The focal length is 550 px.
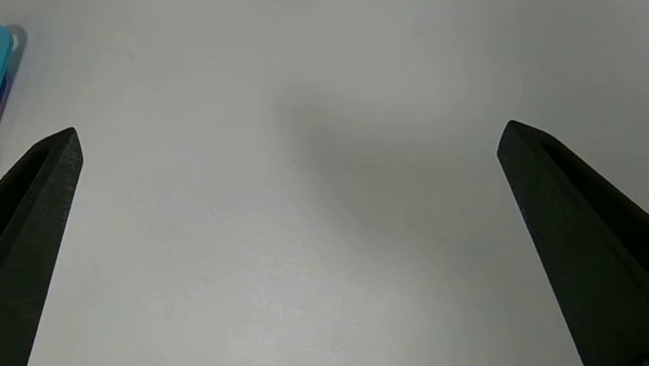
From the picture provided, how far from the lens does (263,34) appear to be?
257 millimetres

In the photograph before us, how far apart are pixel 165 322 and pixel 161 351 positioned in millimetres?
14

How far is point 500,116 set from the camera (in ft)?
0.80

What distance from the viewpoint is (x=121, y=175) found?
0.856 ft

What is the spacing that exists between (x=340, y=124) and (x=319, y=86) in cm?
2.0

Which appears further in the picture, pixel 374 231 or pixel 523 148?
pixel 374 231

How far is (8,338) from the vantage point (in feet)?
0.26

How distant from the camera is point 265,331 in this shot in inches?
9.77

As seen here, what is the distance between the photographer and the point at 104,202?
0.856ft

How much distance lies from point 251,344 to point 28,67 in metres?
0.18

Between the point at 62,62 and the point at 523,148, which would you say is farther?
the point at 62,62

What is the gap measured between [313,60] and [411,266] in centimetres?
10.2

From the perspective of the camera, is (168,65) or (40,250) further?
(168,65)

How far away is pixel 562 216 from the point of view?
104 mm

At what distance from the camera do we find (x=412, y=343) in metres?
0.24

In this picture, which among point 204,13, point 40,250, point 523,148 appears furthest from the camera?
point 204,13

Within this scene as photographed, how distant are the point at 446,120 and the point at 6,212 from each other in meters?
0.19

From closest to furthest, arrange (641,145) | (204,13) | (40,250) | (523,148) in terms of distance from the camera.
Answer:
(40,250) < (523,148) < (641,145) < (204,13)

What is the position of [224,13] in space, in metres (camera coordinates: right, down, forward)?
(-0.049, -0.082, 0.260)

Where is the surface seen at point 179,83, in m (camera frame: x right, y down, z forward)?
(-0.071, -0.049, 0.260)

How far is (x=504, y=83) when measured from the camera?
0.800 feet

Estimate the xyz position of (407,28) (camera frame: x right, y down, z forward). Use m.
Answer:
(0.036, -0.069, 0.250)

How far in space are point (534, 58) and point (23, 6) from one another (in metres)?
0.26
